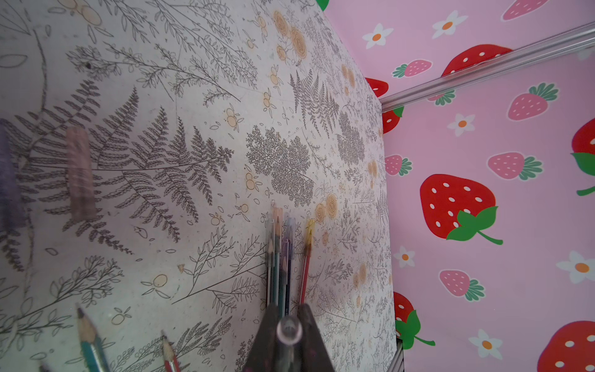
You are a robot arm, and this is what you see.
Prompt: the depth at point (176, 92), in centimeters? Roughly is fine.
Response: 16 cm

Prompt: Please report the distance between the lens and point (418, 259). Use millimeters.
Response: 620 mm

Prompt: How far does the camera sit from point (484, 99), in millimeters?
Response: 561 mm

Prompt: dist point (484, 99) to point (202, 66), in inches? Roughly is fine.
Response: 28 in

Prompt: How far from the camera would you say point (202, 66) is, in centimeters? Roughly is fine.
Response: 18 cm

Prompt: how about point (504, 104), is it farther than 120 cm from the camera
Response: No

